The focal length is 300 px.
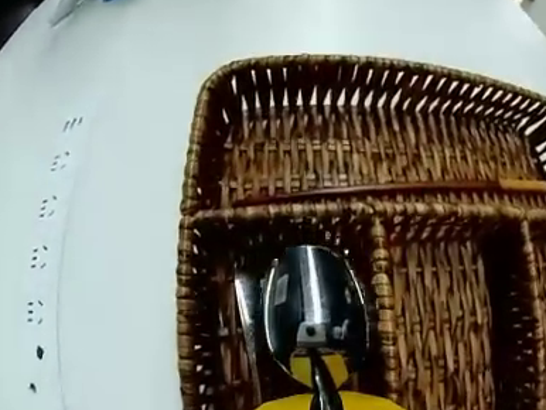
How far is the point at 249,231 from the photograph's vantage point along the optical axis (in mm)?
133

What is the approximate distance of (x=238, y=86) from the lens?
17.1 centimetres

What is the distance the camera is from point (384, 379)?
9.6cm

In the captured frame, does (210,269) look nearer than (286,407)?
No

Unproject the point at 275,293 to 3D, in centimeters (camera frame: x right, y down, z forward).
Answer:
(0.1, 3.7, 12.2)

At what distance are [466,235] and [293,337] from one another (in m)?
0.11

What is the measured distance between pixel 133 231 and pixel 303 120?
13.1 cm

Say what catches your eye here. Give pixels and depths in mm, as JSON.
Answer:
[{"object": "wicker cutlery tray", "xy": [399, 103], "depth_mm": 185}, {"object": "white table", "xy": [116, 103], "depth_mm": 235}, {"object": "steel spoon", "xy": [314, 308], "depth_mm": 111}]

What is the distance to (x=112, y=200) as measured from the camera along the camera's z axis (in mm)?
193

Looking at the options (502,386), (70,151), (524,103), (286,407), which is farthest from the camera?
(70,151)

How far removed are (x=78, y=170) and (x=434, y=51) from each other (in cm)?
33.1

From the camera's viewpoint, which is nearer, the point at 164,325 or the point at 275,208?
the point at 275,208

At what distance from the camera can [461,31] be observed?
0.821 feet

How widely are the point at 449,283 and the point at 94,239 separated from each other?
0.23 m

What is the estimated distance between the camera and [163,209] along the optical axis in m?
0.18

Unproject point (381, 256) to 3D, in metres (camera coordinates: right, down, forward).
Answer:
(0.044, 0.020, 0.114)

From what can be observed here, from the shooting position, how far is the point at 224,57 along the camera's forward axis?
0.24 metres

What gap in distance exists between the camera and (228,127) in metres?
0.19
